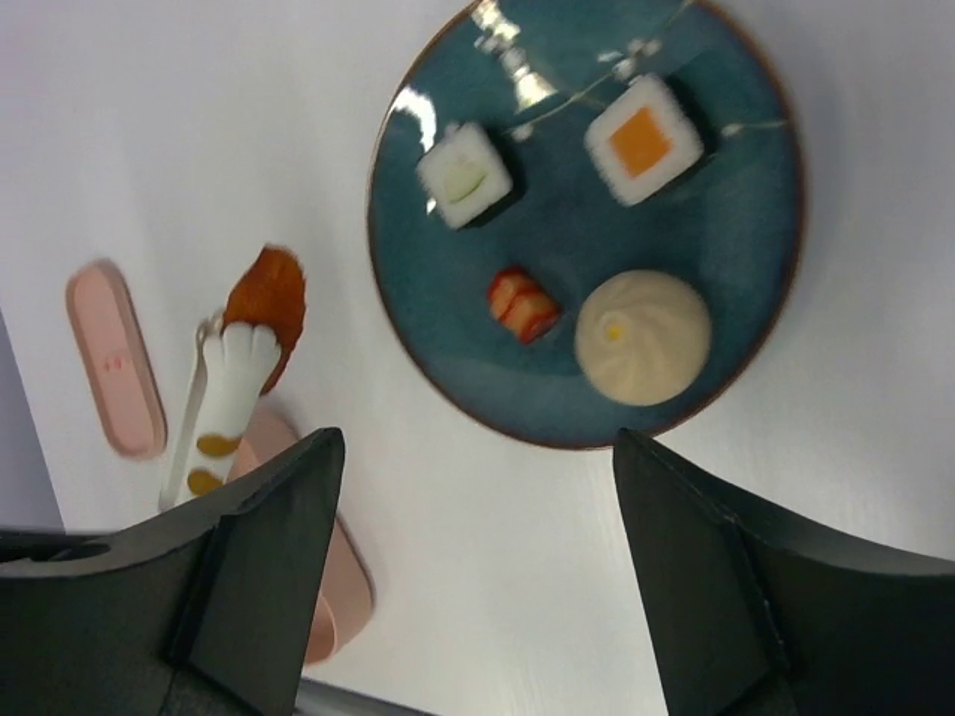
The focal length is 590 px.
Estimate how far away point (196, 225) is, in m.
0.448
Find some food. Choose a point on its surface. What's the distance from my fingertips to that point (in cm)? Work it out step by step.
Where the fingertips would meet: at (476, 440), depth ≈ 14.9 cm
Food: at (642, 343), depth ≈ 23.6 cm
Forward = object depth - fingertip depth = 23.6 - 14.9 = 8.7 cm
Right of the fingertips ≈ 6.6 cm
Down from the fingertips ≈ -2.8 cm
Total distance = √(forward² + right² + down²) = √(8.7² + 6.6² + (-2.8)²) = 11.3 cm
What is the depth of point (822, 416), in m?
0.251
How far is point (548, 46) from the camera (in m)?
0.262
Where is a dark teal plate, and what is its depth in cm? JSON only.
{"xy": [721, 230], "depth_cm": 24.3}
